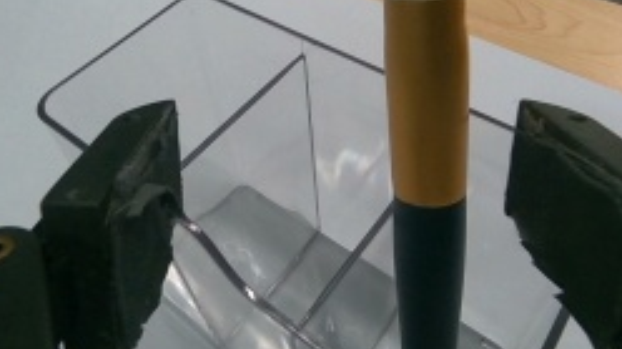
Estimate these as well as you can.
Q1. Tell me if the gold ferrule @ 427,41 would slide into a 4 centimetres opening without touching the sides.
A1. yes

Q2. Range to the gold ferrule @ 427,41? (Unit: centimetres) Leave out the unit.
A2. 10.5

